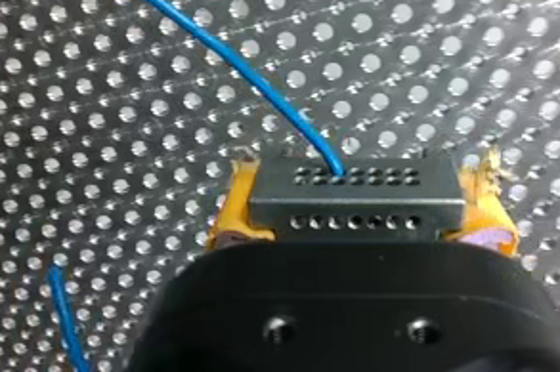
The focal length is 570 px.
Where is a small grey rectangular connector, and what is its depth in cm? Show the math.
Location: (396, 201)
Endpoints: (251, 198), (461, 198)
Span in the image = 461 - 251 = 210 px
Actual span ≈ 4.3 cm
Depth = focal length × actual span / span in the image = 570 × 4.3 / 210 = 11.7 cm
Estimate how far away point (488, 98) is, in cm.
28.0
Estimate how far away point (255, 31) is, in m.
0.292
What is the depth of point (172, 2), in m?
0.296
